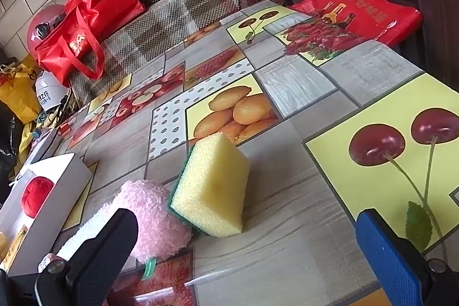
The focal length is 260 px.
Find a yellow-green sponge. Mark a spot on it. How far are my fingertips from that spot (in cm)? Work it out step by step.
Where the fingertips would meet: at (249, 207), depth: about 12.9 cm
Yellow-green sponge: at (208, 196), depth: about 14.6 cm
Forward = object depth - fingertip depth = 14.6 - 12.9 = 1.7 cm
Right of the fingertips: about -2.3 cm
Down from the fingertips: about -0.1 cm
Distance = sqrt(forward^2 + right^2 + down^2) = sqrt(1.7^2 + (-2.3)^2 + (-0.1)^2) = 2.9 cm
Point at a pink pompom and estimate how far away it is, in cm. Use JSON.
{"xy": [163, 235], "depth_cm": 15.2}
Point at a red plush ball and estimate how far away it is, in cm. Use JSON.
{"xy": [37, 191], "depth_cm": 26.9}
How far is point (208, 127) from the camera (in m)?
0.28
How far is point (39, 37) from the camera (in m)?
0.68
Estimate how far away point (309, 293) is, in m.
0.11
